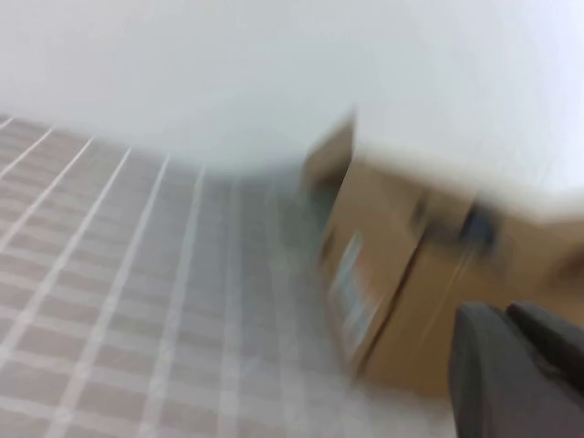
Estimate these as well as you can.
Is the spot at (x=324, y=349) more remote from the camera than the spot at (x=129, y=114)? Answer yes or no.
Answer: no
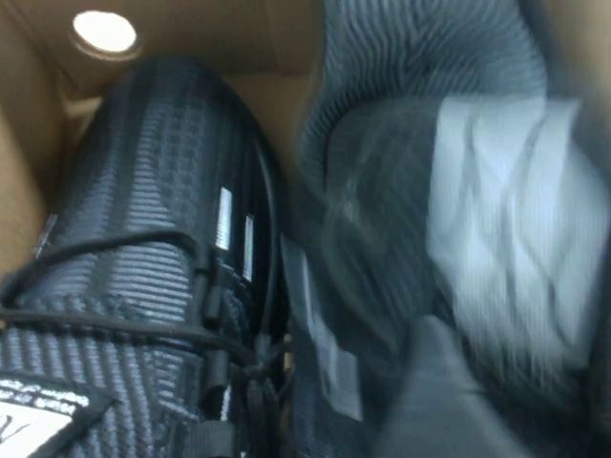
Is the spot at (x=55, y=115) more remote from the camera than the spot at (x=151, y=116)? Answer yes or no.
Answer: yes
